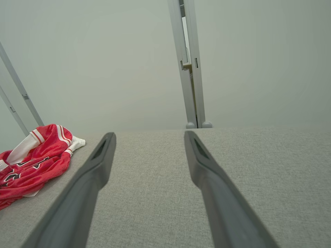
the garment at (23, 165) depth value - 0.35 m
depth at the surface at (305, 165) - 0.28 m
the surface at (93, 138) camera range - 0.52 m
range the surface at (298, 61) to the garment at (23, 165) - 0.82 m
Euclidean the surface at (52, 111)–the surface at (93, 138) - 0.68 m
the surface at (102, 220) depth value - 0.25 m
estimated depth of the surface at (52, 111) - 0.99 m
